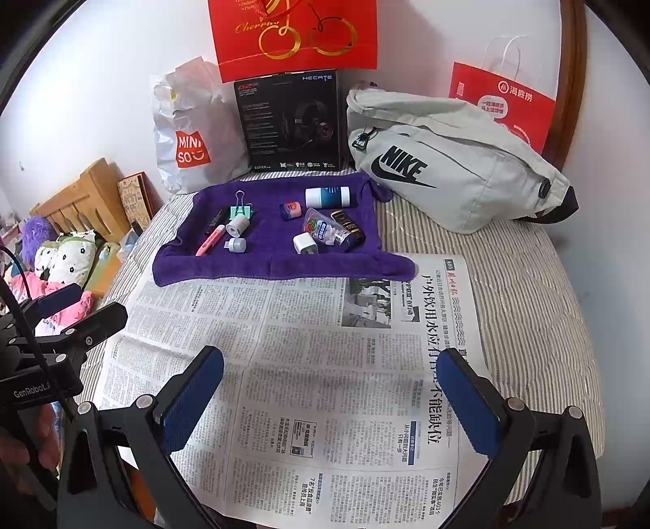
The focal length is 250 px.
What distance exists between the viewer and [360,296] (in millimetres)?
324

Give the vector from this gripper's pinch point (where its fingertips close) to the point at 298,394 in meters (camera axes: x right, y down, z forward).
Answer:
(-0.035, 0.088, 0.113)

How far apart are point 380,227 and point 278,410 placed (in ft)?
1.034

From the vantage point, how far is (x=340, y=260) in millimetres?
320

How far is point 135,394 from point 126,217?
2.825ft

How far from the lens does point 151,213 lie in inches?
29.31

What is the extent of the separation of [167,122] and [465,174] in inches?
22.24

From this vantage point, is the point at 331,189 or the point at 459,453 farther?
the point at 331,189

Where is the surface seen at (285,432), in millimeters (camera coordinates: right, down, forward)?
(-46, 159, 218)

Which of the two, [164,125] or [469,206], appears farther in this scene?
[164,125]

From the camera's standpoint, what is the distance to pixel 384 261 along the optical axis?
31.6cm

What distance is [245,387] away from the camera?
245 mm

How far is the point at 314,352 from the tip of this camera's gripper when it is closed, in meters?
0.158

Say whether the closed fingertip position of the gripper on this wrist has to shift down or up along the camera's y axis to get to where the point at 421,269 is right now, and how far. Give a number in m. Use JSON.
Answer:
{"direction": "up", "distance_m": 0.048}

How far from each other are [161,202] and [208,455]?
90.8cm

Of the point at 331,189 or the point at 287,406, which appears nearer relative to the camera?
the point at 287,406

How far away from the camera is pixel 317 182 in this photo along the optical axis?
0.449 m

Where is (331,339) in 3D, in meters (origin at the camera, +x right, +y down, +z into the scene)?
(0.001, 0.074, 0.288)

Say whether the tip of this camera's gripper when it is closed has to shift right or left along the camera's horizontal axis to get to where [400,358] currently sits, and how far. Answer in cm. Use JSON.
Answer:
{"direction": "right", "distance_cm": 7.8}

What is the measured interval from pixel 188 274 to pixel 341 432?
1.033ft

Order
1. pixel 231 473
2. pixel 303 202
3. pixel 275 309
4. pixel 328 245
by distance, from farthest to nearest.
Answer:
pixel 303 202 > pixel 328 245 > pixel 275 309 > pixel 231 473

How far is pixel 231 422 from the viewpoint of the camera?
0.724 feet

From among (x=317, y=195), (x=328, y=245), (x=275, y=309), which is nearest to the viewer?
(x=275, y=309)

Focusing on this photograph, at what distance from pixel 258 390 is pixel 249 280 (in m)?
0.166

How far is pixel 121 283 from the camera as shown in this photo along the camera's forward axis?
365mm

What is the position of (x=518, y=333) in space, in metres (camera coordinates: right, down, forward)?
(0.261, 0.078, 0.268)

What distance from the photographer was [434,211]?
39.2 centimetres
